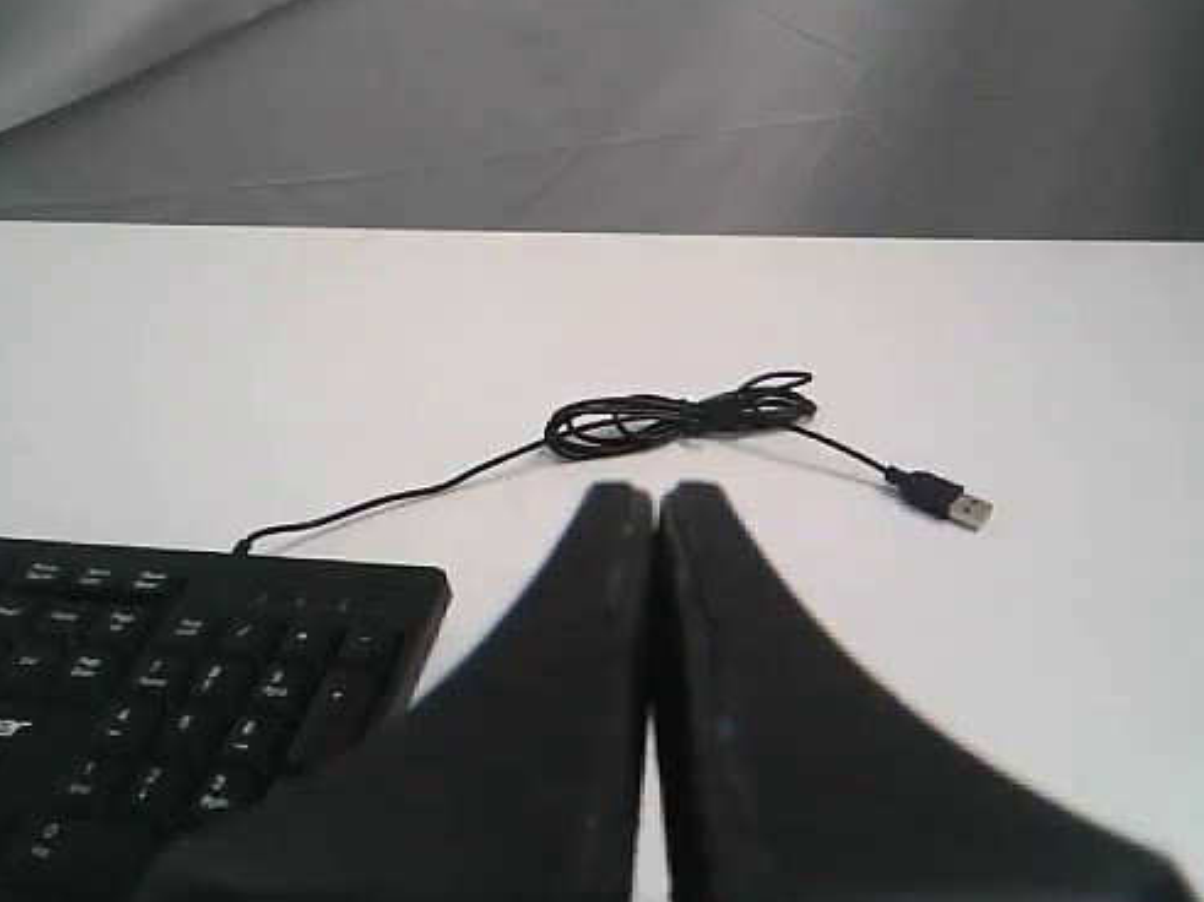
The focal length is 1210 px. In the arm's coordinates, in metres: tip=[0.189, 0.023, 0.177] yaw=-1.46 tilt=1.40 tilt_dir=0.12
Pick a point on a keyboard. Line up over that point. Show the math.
Keyboard: at (99, 697)
Spot straight below the gripper: below the picture
Error right in the picture ≈ -0.161 m
Error up in the picture ≈ 0.158 m
Picture right, in the arm's axes = (cos(yaw), sin(yaw)) = (cos(-1.46), sin(-1.46)) = (0.111, -0.994)
Picture up, in the arm's axes = (-sin(yaw), cos(yaw)) = (0.994, 0.111)
Move = error right × picture right + error up × picture up = -0.161 × (0.111, -0.994) + 0.158 × (0.994, 0.111) = (0.139, 0.178) m
New position = tip + move = (0.189, 0.023) + (0.139, 0.178) = (0.328, 0.201) m
Length of the move = √(0.139² + 0.178²) = 0.226 m
Lined up already (within 0.02 m)? 0.226 ≥ 0.02, so no
